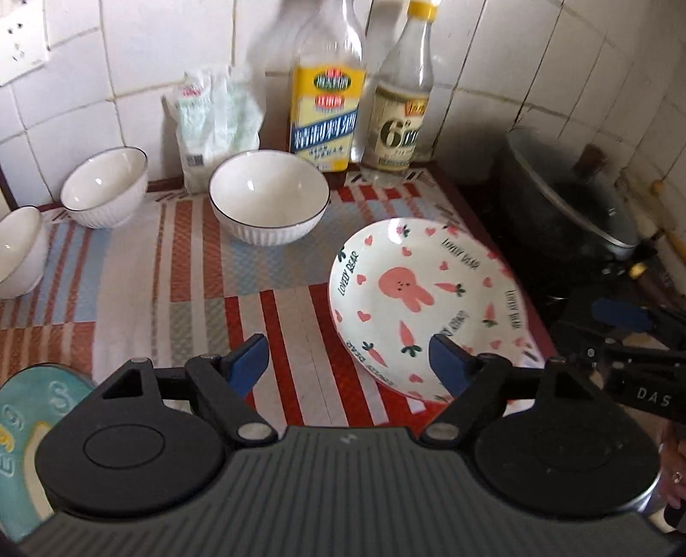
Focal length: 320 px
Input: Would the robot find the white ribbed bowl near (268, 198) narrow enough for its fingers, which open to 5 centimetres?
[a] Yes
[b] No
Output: b
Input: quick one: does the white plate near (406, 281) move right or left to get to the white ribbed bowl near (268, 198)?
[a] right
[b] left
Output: b
